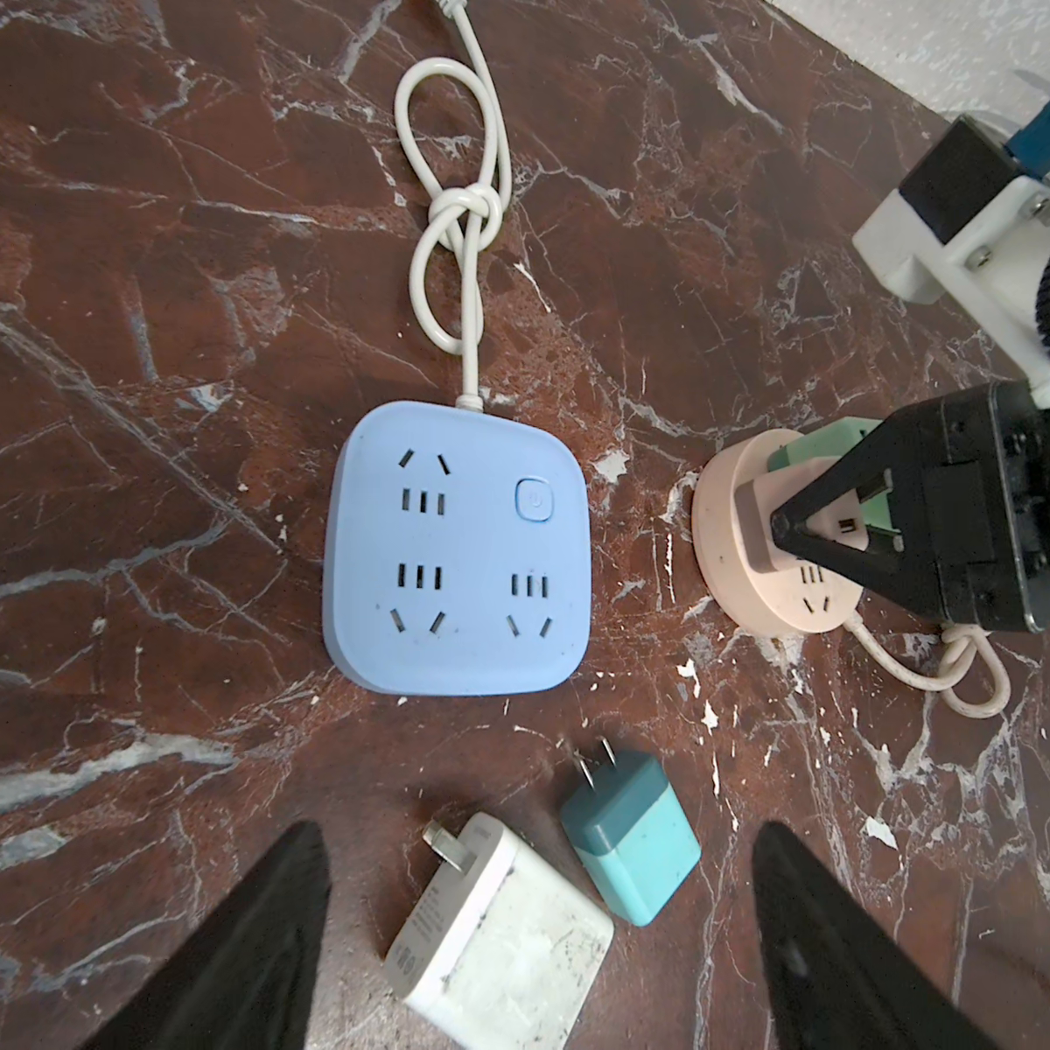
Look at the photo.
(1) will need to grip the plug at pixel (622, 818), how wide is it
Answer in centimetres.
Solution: 4.5 centimetres.
